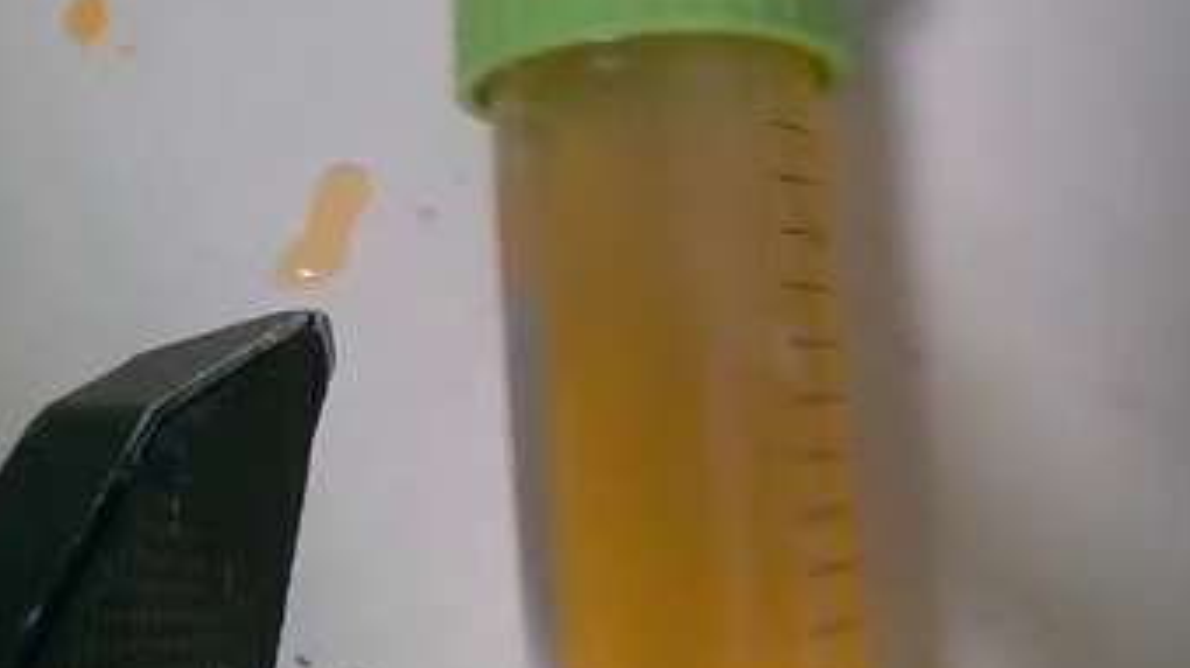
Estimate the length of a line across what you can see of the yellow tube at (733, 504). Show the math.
Physical size ≈ 2.9 cm
Edge pixels: (519, 516), (855, 498)
Size in pixels = √((855 − 519)² + (516 − 498)²) = 336 px
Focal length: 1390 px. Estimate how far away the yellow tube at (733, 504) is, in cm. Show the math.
Depth = focal length × physical size ÷ size in pixels = 1390 × 2.9 ÷ 336 = 12.0 cm
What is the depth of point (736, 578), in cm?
11.3
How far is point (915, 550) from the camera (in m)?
0.135
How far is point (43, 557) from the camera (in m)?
0.063
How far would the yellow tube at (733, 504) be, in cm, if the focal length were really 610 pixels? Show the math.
Depth = focal length × physical size ÷ size in pixels = 610 × 2.9 ÷ 336 = 5.3 cm
